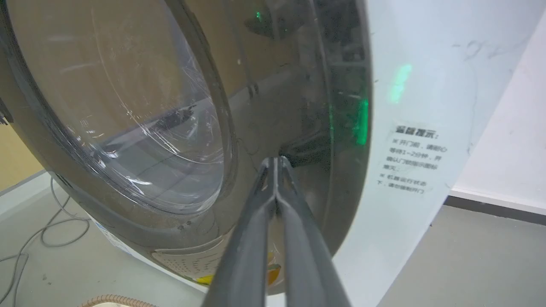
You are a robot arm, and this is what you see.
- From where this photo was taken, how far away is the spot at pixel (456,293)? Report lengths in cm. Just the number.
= 47.9
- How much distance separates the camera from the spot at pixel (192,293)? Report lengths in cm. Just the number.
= 49.3
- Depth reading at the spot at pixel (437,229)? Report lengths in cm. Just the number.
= 63.1
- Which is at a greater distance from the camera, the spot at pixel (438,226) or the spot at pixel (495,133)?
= spot at pixel (438,226)
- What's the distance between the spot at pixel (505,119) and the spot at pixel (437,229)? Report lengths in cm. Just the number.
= 35.7
